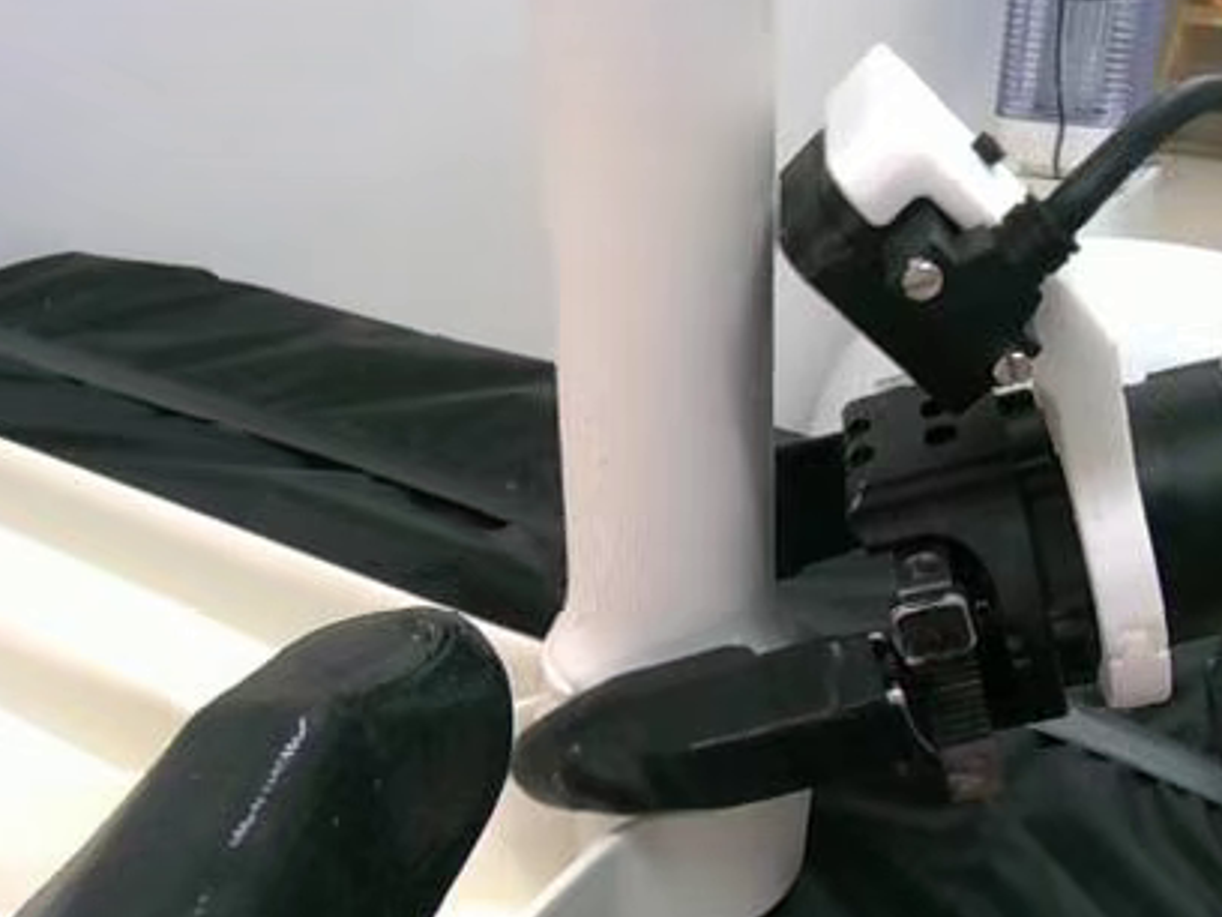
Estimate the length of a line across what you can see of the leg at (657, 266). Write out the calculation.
True span ~ 3.2 cm
Edge pixels: (556, 268), (771, 264)
Span in the image = sqrt((771 - 556)**2 + (268 - 264)**2) = 215 px
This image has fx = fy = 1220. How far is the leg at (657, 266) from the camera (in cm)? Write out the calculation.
Depth = focal length * true span / span in the image = 1220 * 3.2 / 215 = 18.2 cm
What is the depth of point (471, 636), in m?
0.096
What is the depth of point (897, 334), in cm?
16.6
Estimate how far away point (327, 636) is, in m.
0.090
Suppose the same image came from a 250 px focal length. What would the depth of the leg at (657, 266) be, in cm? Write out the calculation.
Depth = focal length * true span / span in the image = 250 * 3.2 / 215 = 3.7 cm
